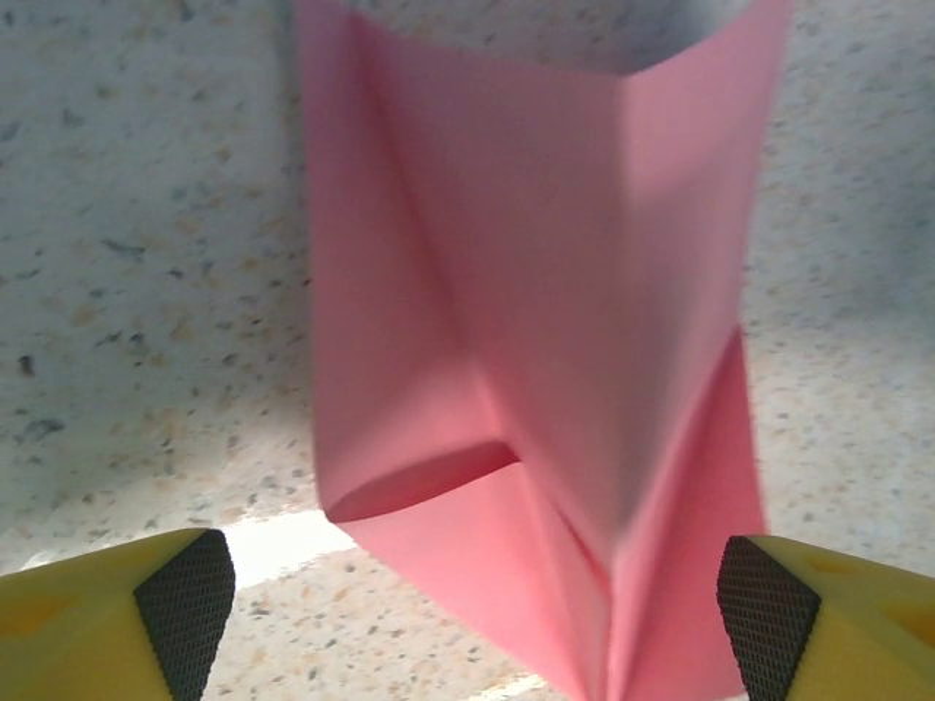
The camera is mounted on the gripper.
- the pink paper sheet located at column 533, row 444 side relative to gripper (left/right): right
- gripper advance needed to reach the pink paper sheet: 43 millimetres
